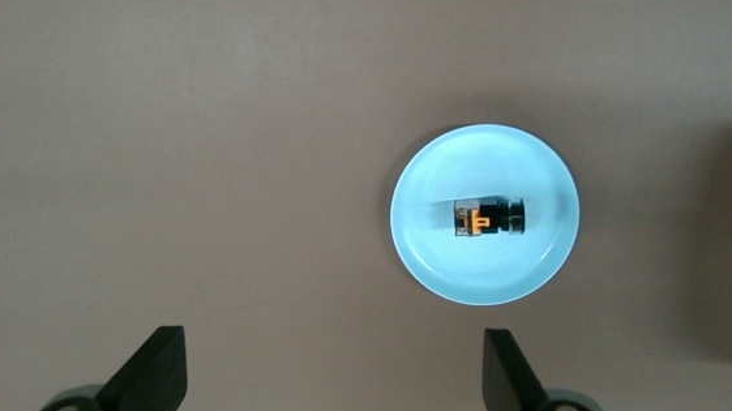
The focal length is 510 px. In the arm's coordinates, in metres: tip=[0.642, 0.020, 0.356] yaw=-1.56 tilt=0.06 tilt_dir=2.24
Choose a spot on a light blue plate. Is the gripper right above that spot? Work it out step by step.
Light blue plate: at (480, 159)
Where the gripper would land: (375, 180)
Offset right in the picture ~ 0.106 m
Offset up in the picture ~ 0.020 m
Picture right, in the arm's axes = (cos(yaw), sin(yaw)) = (cos(-1.56), sin(-1.56)) = (0.011, -1.000)
Picture up, in the arm's axes = (-sin(yaw), cos(yaw)) = (1.000, 0.011)
Move = offset right * picture right + offset up * picture up = 0.106 * (0.011, -1.000) + 0.020 * (1.000, 0.011) = (0.021, -0.106) m
Goal = tip + move = (0.642, 0.020) + (0.021, -0.106) = (0.663, -0.086) m
Distance to move = sqrt(0.021**2 + (-0.106)**2) = 0.108 m
Lined up (within 0.02 m)? 0.108 >= 0.02, so no
